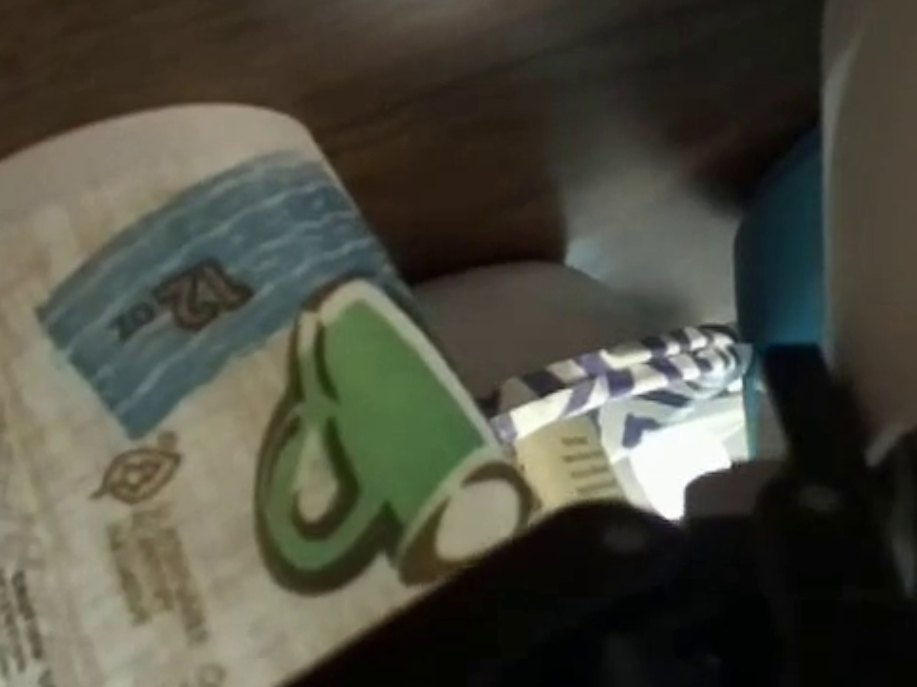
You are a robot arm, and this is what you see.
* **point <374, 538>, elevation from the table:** 6.0 cm
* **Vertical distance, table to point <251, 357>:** 3.5 cm
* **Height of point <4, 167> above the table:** 0.0 cm
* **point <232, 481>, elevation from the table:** 4.8 cm
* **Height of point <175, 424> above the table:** 4.0 cm
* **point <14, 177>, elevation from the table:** 0.0 cm
